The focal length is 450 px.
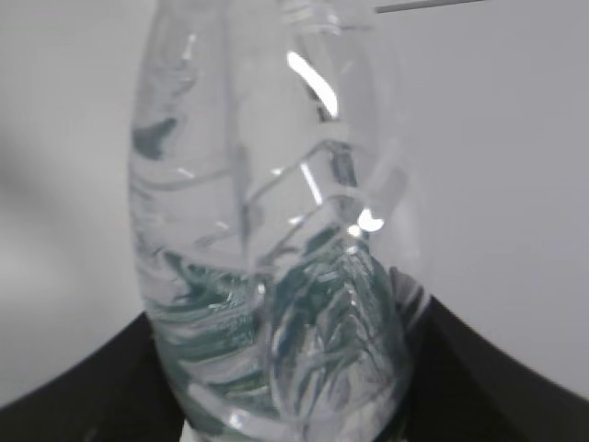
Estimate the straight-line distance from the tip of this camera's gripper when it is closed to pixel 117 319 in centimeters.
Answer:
18.9

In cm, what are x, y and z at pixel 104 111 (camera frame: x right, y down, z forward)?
(-11.0, -5.3, 26.0)

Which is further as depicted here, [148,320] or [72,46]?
[72,46]

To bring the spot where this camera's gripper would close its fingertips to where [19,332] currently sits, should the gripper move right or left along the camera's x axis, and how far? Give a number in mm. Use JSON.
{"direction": "left", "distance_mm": 126}

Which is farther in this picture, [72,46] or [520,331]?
[520,331]

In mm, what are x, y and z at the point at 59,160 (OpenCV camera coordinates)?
(-120, -22, 230)

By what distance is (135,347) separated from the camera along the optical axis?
0.272 ft

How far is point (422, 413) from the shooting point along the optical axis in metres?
0.09

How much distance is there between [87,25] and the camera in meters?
0.25

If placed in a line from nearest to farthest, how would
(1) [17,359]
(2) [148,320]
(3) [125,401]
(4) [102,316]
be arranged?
(3) [125,401], (2) [148,320], (1) [17,359], (4) [102,316]

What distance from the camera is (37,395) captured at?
6.9cm

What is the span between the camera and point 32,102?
0.703 feet

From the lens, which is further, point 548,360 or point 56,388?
point 548,360

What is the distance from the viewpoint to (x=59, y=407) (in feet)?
0.21

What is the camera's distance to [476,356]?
0.08 m

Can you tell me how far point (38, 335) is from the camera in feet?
0.72

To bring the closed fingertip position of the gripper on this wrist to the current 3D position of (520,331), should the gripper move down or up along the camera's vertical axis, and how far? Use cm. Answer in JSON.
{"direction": "down", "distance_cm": 5.9}

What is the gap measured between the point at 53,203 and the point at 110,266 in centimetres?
5.4

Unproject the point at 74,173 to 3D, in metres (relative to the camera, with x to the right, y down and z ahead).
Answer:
(-0.117, -0.016, 0.240)

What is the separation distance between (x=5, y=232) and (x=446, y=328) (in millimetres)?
198

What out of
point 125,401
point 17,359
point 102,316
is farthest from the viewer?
point 102,316

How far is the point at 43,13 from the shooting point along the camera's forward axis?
21.9cm

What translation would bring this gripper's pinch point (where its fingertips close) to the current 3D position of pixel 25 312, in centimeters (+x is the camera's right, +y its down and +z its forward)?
(-12.6, 2.5, 9.2)

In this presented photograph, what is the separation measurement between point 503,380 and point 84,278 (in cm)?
22.9

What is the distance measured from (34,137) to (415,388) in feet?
0.67

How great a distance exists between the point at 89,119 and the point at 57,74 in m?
0.03

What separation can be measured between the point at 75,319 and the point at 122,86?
138 mm
